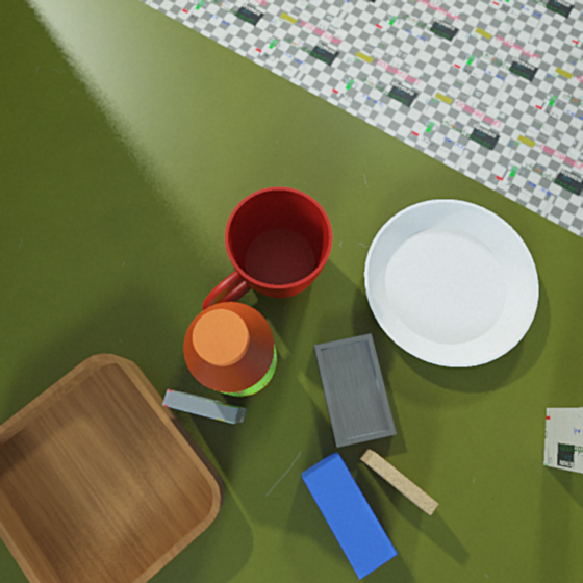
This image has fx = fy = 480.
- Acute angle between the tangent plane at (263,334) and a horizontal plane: 60 deg
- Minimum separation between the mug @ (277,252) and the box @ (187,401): 0.060 m
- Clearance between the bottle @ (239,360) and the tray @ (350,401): 0.031 m
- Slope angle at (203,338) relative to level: 0 deg
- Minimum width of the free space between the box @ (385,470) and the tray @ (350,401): 0.007 m
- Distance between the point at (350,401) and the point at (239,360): 0.138 m
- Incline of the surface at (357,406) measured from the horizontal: 0 deg
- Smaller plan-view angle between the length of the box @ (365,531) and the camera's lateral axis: 59 deg
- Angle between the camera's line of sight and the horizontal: 76 deg
